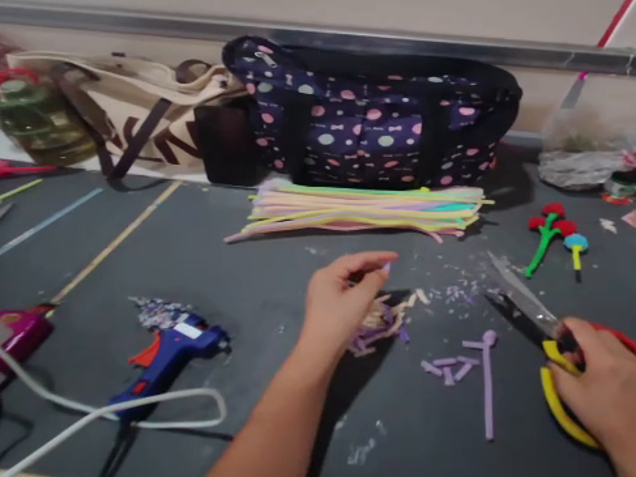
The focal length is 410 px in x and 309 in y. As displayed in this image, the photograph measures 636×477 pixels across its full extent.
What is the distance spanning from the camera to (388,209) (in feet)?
1.85

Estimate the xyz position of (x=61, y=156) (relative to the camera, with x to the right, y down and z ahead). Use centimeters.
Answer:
(-43.1, -19.5, 79.4)

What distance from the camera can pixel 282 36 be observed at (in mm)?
571

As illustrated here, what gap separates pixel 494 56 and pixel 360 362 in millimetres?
524

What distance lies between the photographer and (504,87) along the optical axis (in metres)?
0.45

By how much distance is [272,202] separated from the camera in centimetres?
58.7

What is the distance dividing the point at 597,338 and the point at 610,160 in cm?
35.7

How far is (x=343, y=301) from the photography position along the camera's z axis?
40.4 centimetres

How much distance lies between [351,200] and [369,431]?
0.32 meters

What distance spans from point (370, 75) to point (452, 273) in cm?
35.5

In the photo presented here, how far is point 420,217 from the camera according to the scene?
0.55m

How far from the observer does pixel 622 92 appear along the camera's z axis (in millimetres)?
495

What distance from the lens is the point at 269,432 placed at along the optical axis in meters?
0.38

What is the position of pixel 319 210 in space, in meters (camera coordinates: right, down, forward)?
(0.003, -0.051, 0.579)

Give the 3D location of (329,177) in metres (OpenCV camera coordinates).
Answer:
(0.017, -0.121, 0.630)

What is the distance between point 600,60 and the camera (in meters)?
0.42
